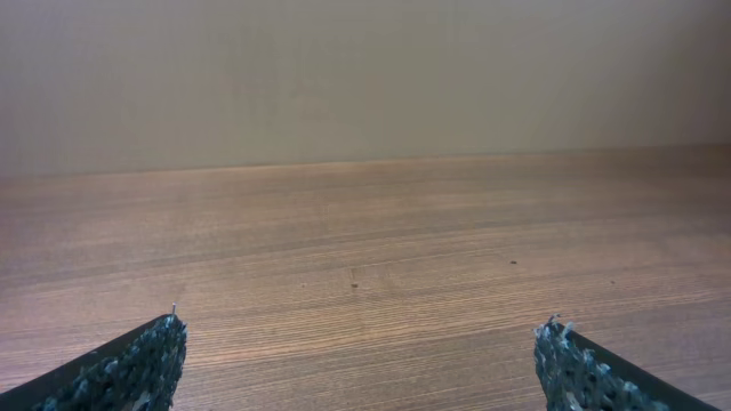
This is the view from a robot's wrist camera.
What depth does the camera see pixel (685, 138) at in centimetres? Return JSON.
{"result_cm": 76.3}
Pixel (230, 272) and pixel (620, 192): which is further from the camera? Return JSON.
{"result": "pixel (620, 192)"}
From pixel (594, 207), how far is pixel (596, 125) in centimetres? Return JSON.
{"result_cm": 27.1}
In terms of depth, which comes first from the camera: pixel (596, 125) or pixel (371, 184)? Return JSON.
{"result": "pixel (371, 184)"}
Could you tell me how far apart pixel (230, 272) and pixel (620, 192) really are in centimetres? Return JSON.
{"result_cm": 56.3}
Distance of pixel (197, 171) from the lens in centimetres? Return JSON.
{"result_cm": 57.7}
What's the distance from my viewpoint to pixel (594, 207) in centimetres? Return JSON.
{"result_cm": 51.6}
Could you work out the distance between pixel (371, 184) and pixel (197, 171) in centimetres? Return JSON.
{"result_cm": 27.4}
